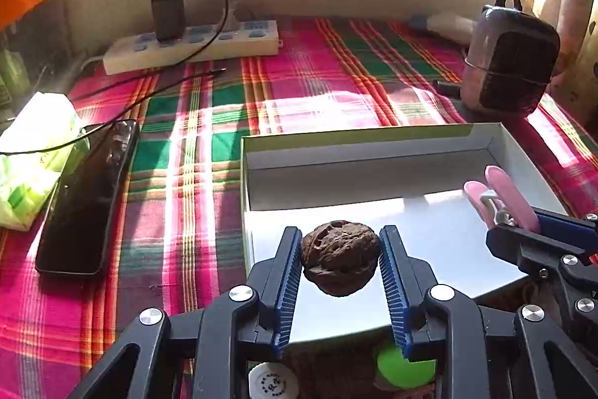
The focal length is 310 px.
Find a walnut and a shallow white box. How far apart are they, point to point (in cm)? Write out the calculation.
Walnut: pixel (339, 257), depth ≈ 10.1 cm
Shallow white box: pixel (523, 157), depth ≈ 24.4 cm
Difference in the image plane ≈ 17.2 cm
Depth difference = 24.4 − 10.1 = 14.3 cm
Total distance = √(difference in the image plane² + depth difference²) = √(17.2² + 14.3²) = 22.4 cm
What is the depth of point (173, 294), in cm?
15.8
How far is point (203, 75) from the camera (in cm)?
33.0
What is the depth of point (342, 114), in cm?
30.6
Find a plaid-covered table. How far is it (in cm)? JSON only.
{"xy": [182, 177], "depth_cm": 22.3}
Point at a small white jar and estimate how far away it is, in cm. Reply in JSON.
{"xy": [271, 385], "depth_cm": 11.8}
